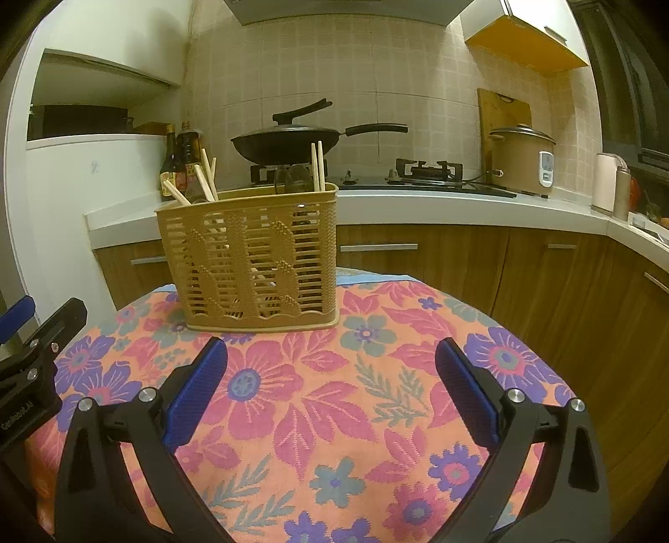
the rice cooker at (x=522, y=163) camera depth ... 633 mm
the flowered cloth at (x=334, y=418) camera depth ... 172 mm
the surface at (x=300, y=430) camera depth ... 162 mm
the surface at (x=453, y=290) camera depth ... 513 mm
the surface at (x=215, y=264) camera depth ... 235 mm
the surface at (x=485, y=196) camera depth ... 455 mm
